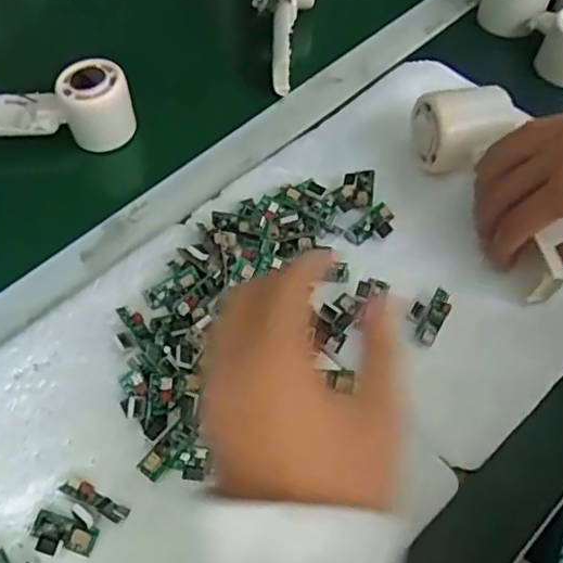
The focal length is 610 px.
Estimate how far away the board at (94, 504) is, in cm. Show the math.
Opposite edges: (64, 482), (126, 518)
Physical size ~ 3.9 cm
Size in pixels = sqrt((126 - 64)**2 + (518 - 482)**2) = 72 px
Depth = focal length * physical size / size in pixels = 610 * 3.9 / 72 = 33.0 cm
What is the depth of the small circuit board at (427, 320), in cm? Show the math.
Opposite edges: (444, 289), (415, 339)
Physical size ~ 3.7 cm
Size in pixels = sqrt((444 - 415)**2 + (339 - 289)**2) = 58 px
Depth = focal length * physical size / size in pixels = 610 * 3.7 / 58 = 38.9 cm
